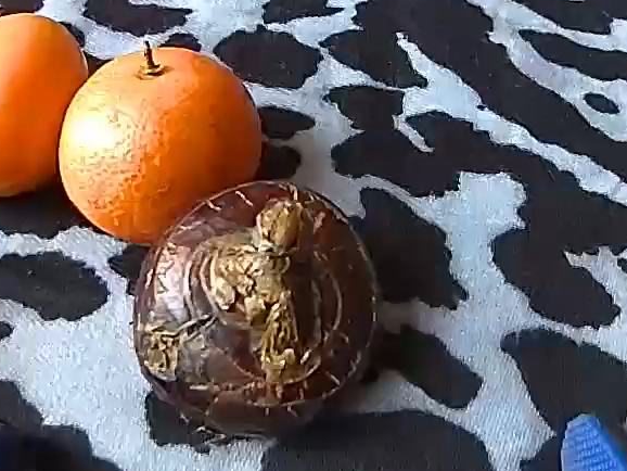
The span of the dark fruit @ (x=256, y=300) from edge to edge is 4.1 centimeters.
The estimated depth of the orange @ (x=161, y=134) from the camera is 11.4 centimeters.
